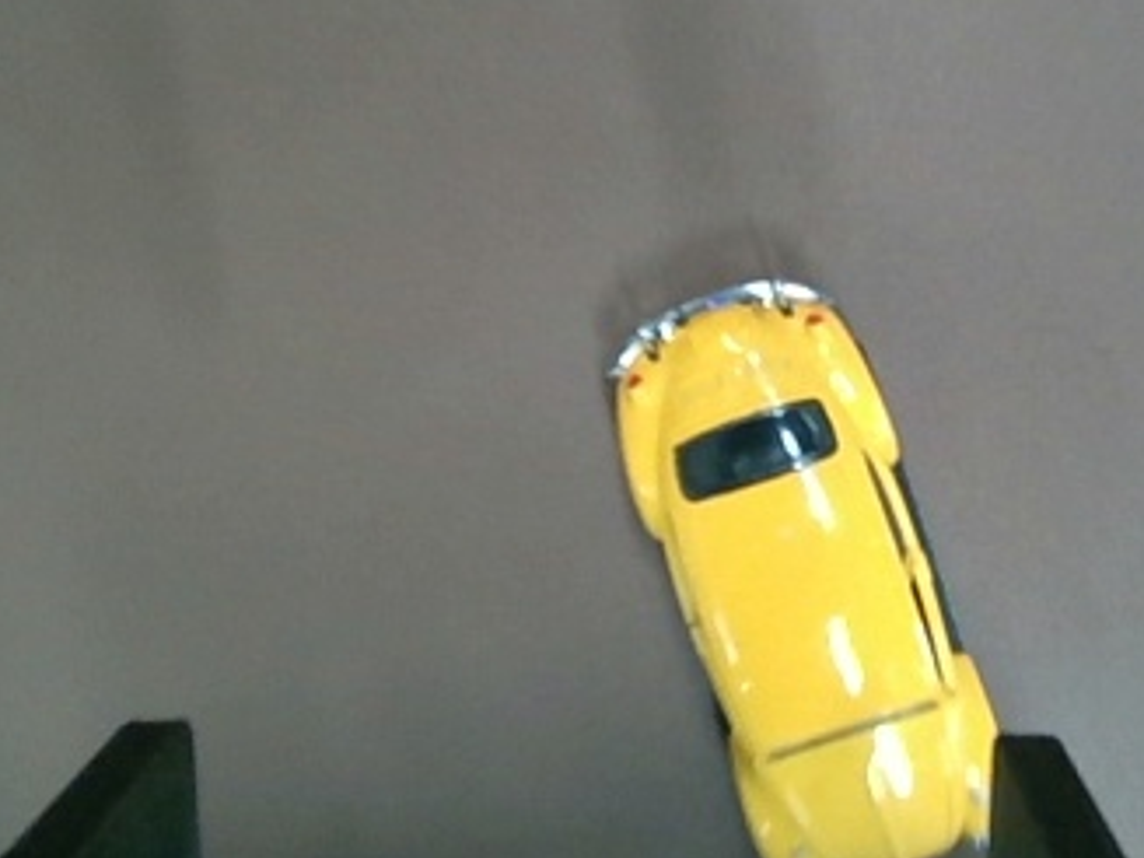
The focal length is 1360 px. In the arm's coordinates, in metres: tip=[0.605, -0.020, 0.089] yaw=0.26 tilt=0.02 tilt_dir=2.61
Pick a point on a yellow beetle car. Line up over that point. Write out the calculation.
Yellow beetle car: at (774, 506)
Spot straight below the gripper: (635, 550)
Offset right in the image ≈ 0.024 m
Offset up in the image ≈ 0.016 m
Image right, in the arm's axes = (cos(yaw), sin(yaw)) = (cos(0.26), sin(0.26)) = (0.966, 0.257)
Image up, in the arm's axes = (-sin(yaw), cos(yaw)) = (-0.257, 0.966)
Move = offset right * image right + offset up * image up = 0.024 * (0.966, 0.257) + 0.016 * (-0.257, 0.966) = (0.019, 0.022) m
Goal = tip + move = (0.605, -0.020) + (0.019, 0.022) = (0.624, 0.002) m
Distance to move = sqrt(0.019^2 + 0.022^2) = 0.029 m
Lined up before the move (within 0.02 m)? 0.029 >= 0.02, so no
